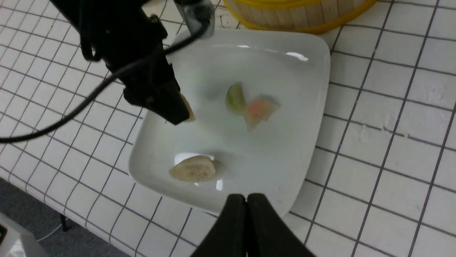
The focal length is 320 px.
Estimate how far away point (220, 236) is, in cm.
8.5
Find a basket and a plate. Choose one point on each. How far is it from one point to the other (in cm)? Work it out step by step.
Basket: at (309, 16), depth ≈ 38.6 cm
Plate: at (273, 60), depth ≈ 42.3 cm
Gap across the image ≈ 5.8 cm
Depth gap = 42.3 - 38.6 = 3.7 cm
Straight-line distance = √(gap across the image² + depth gap²) = √(5.8² + 3.7²) = 6.9 cm
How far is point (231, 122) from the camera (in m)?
0.418
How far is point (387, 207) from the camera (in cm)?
32.8
